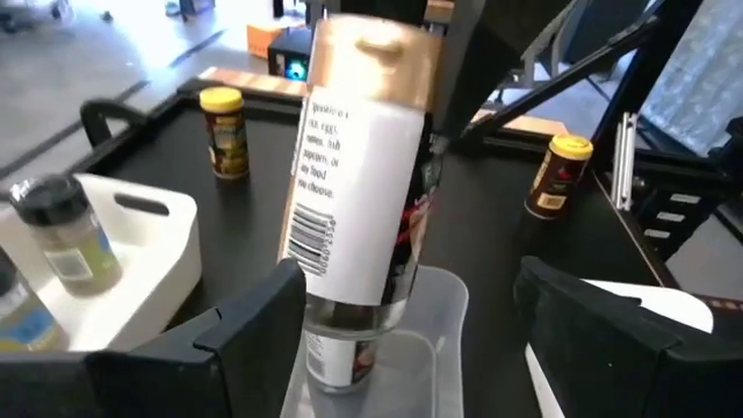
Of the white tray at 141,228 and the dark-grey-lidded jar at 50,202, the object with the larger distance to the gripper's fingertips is the white tray.
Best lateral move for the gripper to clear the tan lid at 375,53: right.
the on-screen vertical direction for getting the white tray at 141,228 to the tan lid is up
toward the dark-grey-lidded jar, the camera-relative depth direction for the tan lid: farther
